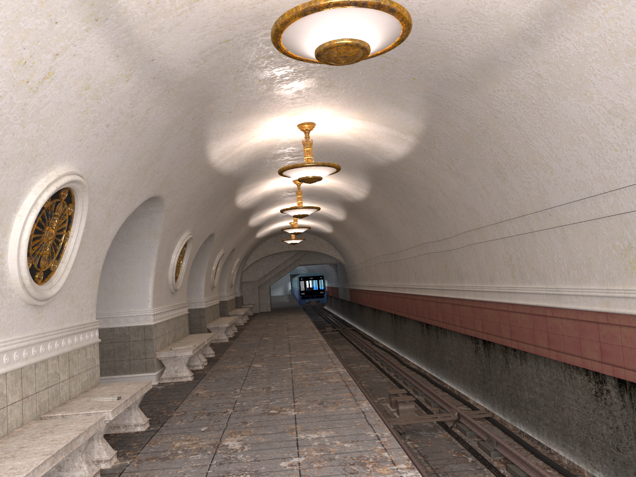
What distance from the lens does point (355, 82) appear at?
6.97m

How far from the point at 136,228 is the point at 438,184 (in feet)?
16.5

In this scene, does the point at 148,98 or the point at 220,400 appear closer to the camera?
the point at 148,98

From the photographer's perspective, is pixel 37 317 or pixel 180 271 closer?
pixel 37 317

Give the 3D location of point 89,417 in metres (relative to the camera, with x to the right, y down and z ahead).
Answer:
(-1.92, 1.50, 4.62)

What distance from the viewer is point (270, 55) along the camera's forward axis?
19.4 feet

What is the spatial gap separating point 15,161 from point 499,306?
7.16 metres

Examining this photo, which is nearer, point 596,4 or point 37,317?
point 596,4

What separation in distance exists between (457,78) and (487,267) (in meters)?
3.98

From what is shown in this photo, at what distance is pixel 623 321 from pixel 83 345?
5.61 meters

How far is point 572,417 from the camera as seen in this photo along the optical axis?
690cm

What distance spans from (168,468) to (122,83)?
3313 mm

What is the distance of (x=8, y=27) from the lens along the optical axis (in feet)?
10.4

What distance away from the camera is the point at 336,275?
34558mm

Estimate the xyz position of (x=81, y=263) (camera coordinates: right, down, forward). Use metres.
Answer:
(-2.50, 0.26, 5.80)

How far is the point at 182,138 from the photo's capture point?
22.7 ft

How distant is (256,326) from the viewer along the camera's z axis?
784 inches

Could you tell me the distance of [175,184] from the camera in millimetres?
8101

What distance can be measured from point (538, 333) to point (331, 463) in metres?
4.13

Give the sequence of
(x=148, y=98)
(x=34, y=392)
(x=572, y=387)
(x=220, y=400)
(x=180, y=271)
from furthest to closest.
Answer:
(x=180, y=271)
(x=220, y=400)
(x=572, y=387)
(x=148, y=98)
(x=34, y=392)

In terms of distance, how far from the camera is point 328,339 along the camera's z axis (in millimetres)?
24479

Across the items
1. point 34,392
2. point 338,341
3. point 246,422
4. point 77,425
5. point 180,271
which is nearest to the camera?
point 77,425

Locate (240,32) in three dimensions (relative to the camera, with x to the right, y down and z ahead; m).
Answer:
(-0.73, -1.93, 5.16)
